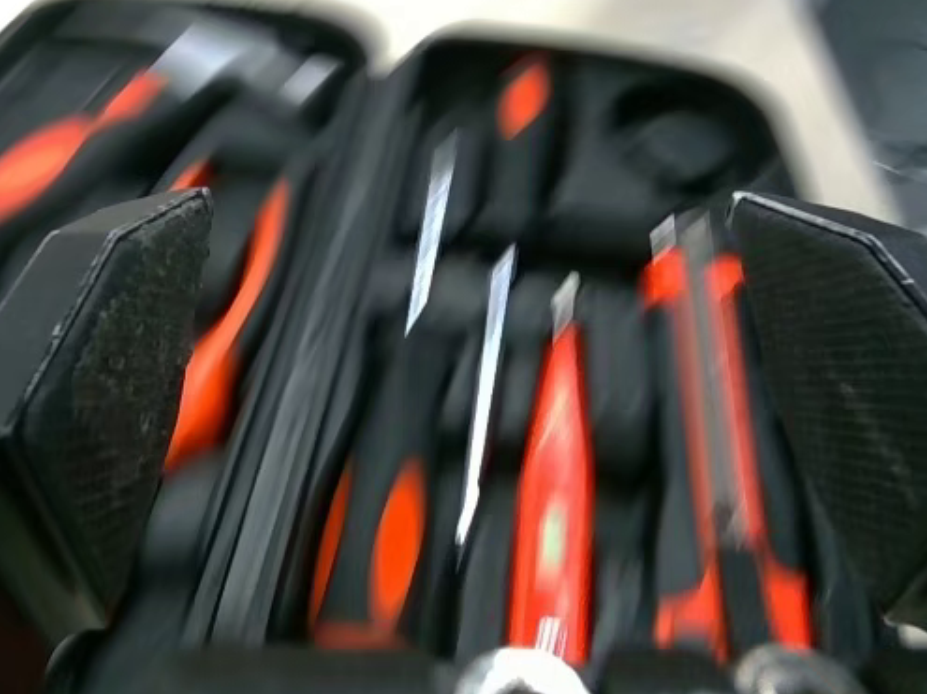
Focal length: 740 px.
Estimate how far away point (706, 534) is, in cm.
17.1
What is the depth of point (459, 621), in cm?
15.9
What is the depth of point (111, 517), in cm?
6.7
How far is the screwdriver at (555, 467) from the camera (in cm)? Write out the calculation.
Physical size ≈ 1.7 cm
Endpoints: (523, 466), (592, 469)
Size in pixels = √((592 - 523)² + (469 - 466)²) = 69 px
Depth = focal length × physical size / size in pixels = 740 × 1.7 / 69 = 18.2 cm
